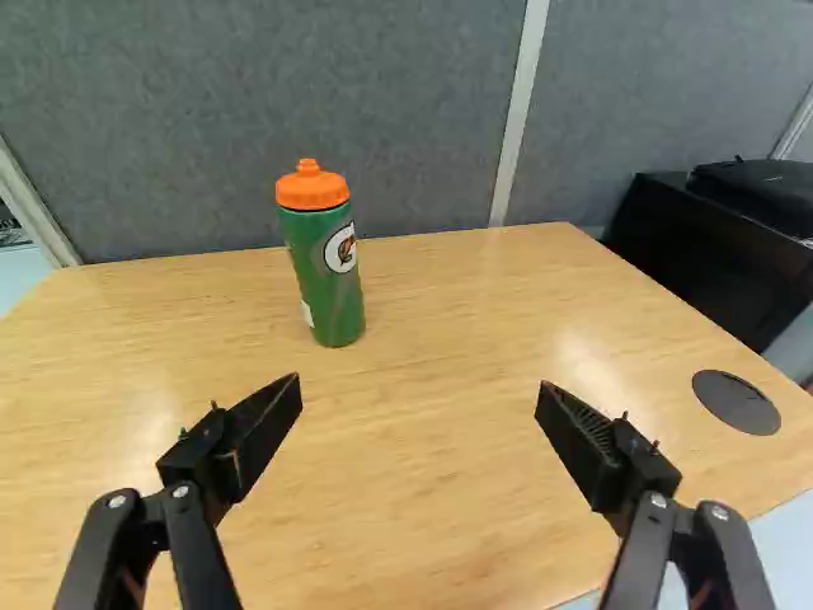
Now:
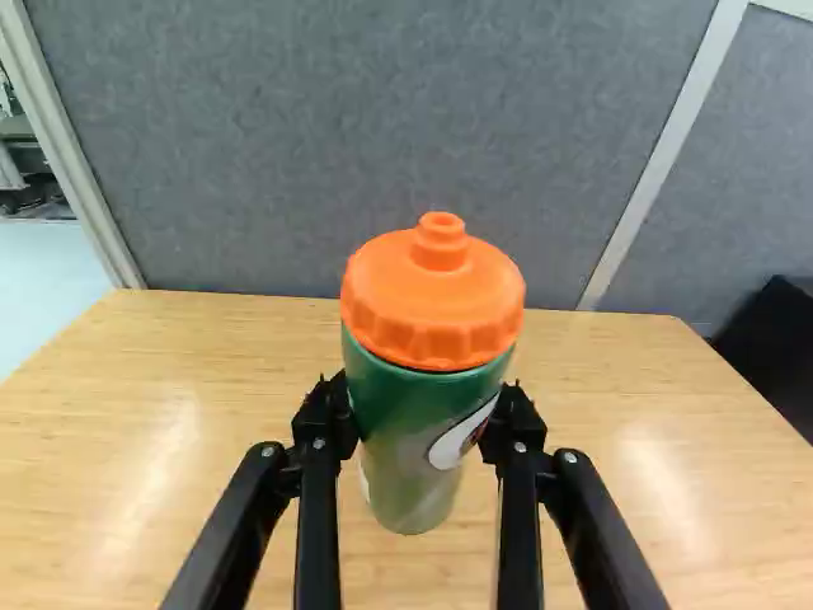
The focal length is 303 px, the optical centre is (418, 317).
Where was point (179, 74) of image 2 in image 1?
[84, 45]
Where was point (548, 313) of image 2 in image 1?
[461, 232]
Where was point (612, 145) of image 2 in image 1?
[481, 73]
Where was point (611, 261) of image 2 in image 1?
[505, 179]
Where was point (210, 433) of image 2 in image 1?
[176, 351]
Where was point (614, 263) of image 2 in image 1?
[508, 181]
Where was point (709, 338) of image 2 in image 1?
[600, 239]
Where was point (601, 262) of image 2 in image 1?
[497, 181]
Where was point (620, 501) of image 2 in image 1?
[514, 335]
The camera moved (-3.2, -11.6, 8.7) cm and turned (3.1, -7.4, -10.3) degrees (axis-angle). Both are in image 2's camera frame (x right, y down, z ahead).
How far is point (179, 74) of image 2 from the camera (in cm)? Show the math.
Same point in image 1: (84, 45)
Lens distortion: too large to triangulate
Depth ≈ 36.6 cm
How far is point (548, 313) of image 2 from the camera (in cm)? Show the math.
Same point in image 1: (461, 232)
Lens distortion: small
With the camera's turn undone = (461, 232) rotated by (-3.1, 7.4, 10.3) degrees = (514, 260)
Shift in y = 260 - 313 = -53 px
Pixels from centre = 260 - 317 = -57 px
Depth = (focal length × move down - pixels from centre × move ahead) / shift = (303 × (-11.6) - (-57) × 8.7) / (-53) = (-3514.8 - (-495.9)) / (-53) = -3018.9 / (-53) = 57.0 cm
